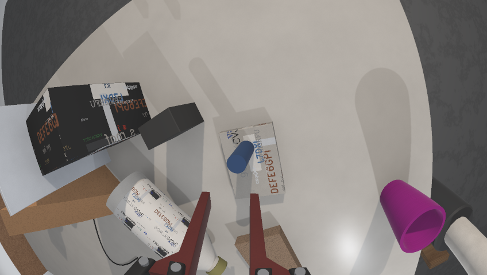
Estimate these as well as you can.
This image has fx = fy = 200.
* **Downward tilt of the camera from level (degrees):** 72
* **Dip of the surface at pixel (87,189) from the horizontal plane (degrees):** 90
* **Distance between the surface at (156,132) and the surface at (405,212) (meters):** 0.245
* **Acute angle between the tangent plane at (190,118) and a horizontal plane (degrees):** 90
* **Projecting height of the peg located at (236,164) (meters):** 0.046
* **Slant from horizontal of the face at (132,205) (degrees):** 40
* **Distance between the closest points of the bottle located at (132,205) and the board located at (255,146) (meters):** 0.062
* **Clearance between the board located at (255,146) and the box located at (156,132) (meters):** 0.022
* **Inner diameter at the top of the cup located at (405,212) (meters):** 0.050
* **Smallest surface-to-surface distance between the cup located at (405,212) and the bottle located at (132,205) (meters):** 0.203
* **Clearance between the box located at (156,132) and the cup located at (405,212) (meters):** 0.220
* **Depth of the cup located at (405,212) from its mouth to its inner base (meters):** 0.072
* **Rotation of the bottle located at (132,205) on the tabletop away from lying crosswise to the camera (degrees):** 40
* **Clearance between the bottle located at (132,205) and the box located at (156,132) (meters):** 0.063
